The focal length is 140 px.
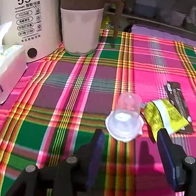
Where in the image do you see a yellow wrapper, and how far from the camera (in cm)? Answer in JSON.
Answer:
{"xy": [162, 116], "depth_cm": 15.3}

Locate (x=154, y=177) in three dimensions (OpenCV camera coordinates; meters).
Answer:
(0.054, 0.084, 0.124)

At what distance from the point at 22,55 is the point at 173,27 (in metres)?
1.047

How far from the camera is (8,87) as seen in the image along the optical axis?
19.9cm

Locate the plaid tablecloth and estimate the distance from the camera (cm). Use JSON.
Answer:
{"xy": [75, 98], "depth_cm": 20.2}

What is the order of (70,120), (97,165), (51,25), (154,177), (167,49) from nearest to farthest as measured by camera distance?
(97,165) < (154,177) < (70,120) < (51,25) < (167,49)

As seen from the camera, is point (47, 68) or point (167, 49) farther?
point (167, 49)

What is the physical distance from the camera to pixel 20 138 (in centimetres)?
15.5

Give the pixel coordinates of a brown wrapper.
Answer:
[176, 102]

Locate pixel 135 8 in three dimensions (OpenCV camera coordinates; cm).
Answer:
(24.8, -67.9, 91.6)

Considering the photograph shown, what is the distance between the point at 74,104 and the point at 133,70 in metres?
0.123

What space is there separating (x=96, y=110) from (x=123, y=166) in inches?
3.14

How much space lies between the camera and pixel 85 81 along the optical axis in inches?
8.83

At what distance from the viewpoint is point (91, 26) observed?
0.241 meters

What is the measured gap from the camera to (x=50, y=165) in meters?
0.136

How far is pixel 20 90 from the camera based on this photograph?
210 mm

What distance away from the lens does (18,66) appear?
0.716ft

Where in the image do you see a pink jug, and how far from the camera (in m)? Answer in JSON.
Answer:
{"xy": [83, 20], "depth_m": 0.225}

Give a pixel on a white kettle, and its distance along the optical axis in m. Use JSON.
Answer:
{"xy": [29, 15], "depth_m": 0.206}

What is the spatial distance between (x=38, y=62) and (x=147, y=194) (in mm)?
273

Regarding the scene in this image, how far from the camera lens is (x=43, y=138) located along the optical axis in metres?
0.158

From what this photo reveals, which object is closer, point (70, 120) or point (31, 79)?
point (70, 120)
